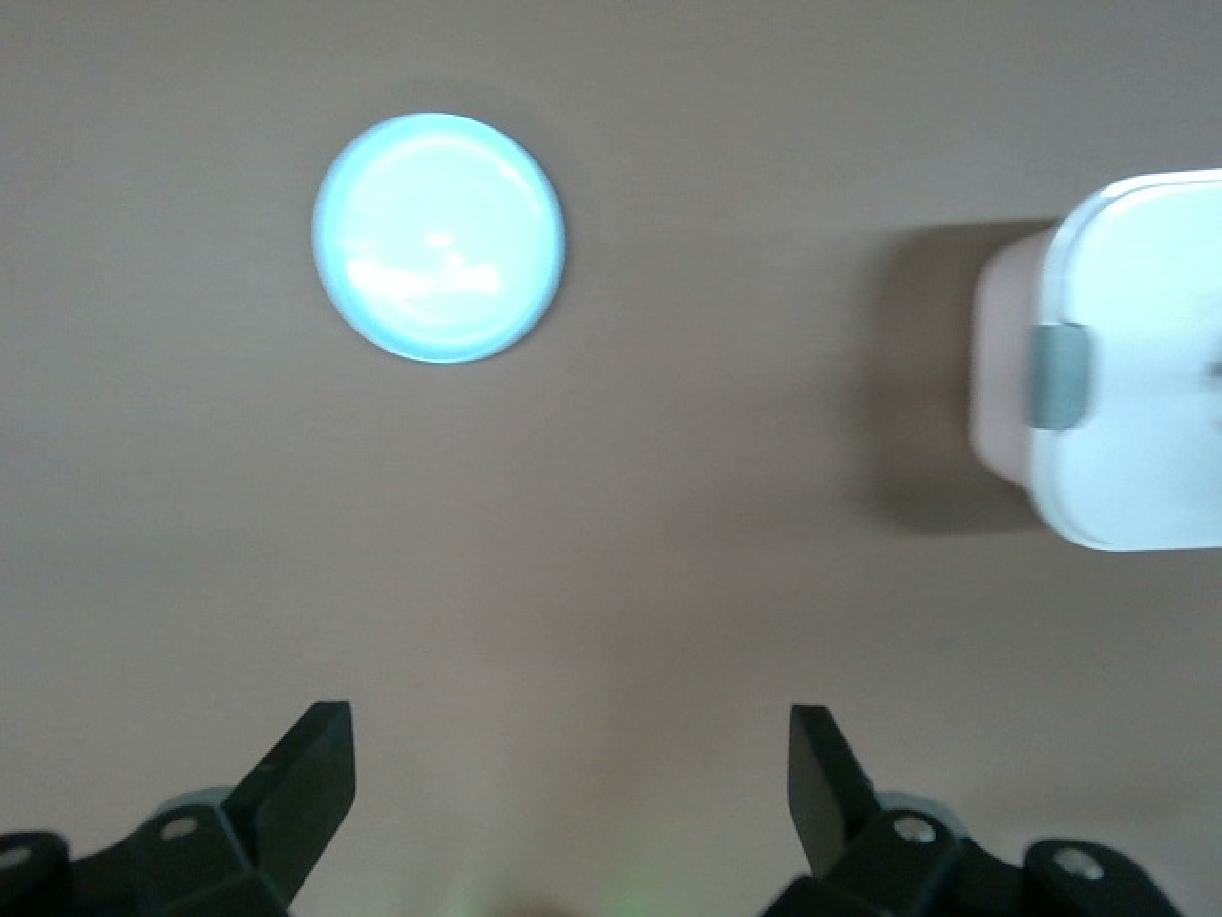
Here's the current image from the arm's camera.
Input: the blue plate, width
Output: 19.3 centimetres
